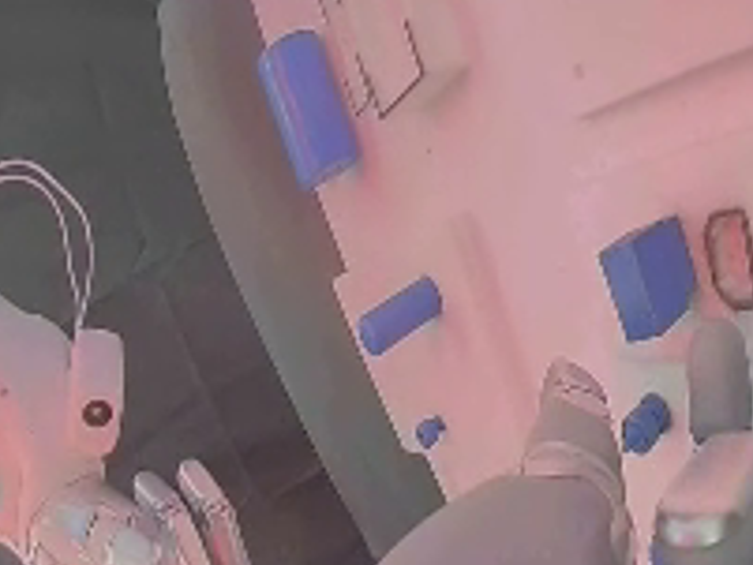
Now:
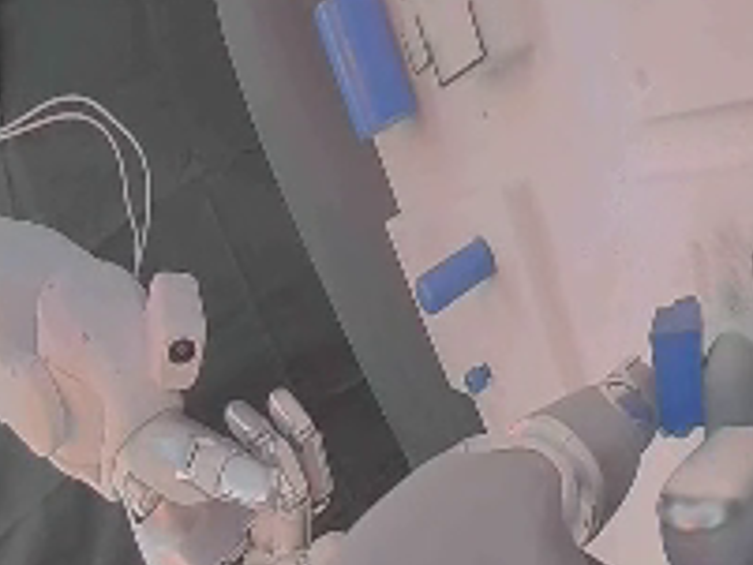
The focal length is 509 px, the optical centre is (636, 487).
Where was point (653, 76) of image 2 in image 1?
[591, 68]
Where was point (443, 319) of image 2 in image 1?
[389, 364]
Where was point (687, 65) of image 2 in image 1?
[623, 49]
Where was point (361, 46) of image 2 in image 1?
[303, 92]
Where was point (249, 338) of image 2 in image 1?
[201, 432]
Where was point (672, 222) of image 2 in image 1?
[618, 219]
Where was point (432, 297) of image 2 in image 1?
[376, 336]
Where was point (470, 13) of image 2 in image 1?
[406, 31]
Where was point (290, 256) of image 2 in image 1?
[243, 345]
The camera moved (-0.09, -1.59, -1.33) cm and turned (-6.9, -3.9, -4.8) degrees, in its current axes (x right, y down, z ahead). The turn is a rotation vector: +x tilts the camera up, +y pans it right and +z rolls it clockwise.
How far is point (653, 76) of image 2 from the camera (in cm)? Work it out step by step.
Same point in image 1: (591, 68)
Lens distortion: too large to triangulate
Depth ~ 12.5 cm
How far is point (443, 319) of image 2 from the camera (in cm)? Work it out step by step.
Same point in image 1: (389, 364)
Lens distortion: too large to triangulate
Depth ~ 29.3 cm
